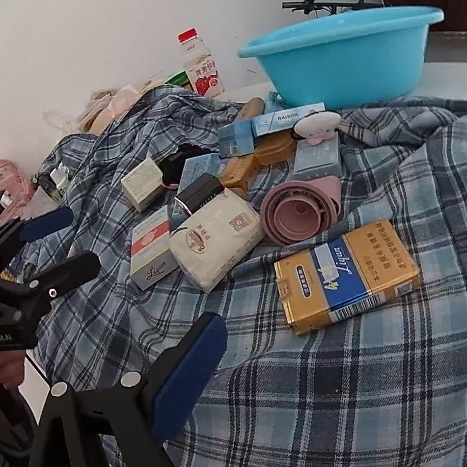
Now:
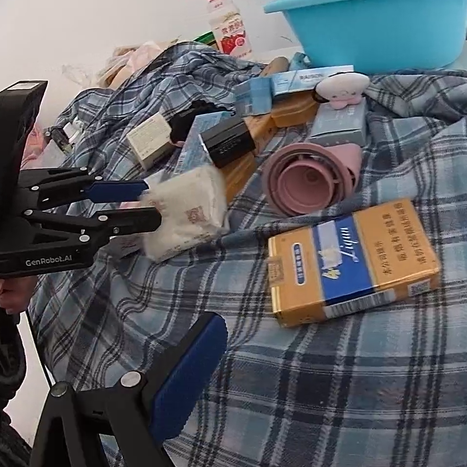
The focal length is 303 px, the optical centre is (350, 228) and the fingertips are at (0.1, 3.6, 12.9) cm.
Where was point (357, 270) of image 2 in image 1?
[352, 280]
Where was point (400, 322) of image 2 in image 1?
[392, 317]
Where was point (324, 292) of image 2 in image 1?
[328, 301]
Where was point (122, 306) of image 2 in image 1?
[144, 339]
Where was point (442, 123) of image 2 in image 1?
[406, 149]
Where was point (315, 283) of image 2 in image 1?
[320, 294]
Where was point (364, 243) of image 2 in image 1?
[355, 258]
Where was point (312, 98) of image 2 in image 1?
[290, 137]
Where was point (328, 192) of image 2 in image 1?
[317, 221]
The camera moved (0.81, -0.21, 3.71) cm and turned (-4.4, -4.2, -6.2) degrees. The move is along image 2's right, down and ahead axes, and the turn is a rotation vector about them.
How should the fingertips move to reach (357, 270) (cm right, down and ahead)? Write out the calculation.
Same point in image 1: (352, 280)
Lens distortion: too large to triangulate
Depth by eye ≈ 14.9 cm
Right of the camera = (x − centre x) × depth / focal length = (357 − 350) × 14.9 / 303 = 0.3 cm
Down from the camera = (y − centre y) × depth / focal length = (270 − 228) × 14.9 / 303 = 2.1 cm
From the fingertips = (right, down, depth) − fingertips = (0.3, 2.1, 14.9) − (0.1, 3.6, 12.9) = (0.2, -1.5, 2.0) cm
Between the fingers? no
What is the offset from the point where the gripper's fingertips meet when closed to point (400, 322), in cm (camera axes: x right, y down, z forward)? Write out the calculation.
Same point in image 1: (392, 317)
Lens distortion: small
With the camera's turn undone = (392, 317) rotated by (4.4, 4.2, 6.2) degrees = (405, 298)
Parallax in y = 298 − 322 = -24 px
Pixels from centre = 298 − 228 = 70 px
Depth = (focal length × move down − pixels from centre × move ahead) / parallax = (303 × (-0.21) − 70 × 3.71) / (-24) = (-63.63 − 259.7) / (-24) = -323.33 / (-24) = 13.5 cm
Right of the camera ≈ 2.4 cm
Down from the camera ≈ 4.4 cm
From the fingertips = (right, down, depth) − fingertips = (2.4, 4.4, 13.5) − (0.1, 3.6, 12.9) = (2.3, 0.8, 0.6) cm
Between the fingers? maybe
